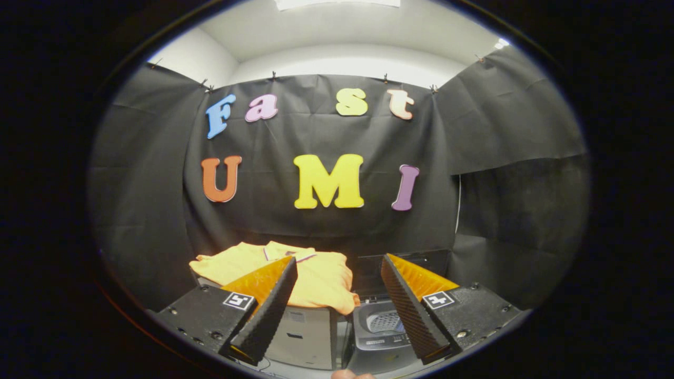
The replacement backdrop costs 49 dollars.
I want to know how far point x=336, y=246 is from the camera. Approx. 907mm.
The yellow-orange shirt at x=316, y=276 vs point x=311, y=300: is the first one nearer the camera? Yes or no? No.
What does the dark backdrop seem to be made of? Black fabric
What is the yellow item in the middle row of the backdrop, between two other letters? A letter M
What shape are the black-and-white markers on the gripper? Square
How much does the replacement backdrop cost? 49 dollars
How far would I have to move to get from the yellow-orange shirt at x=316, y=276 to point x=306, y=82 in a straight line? Approx. 1192mm.
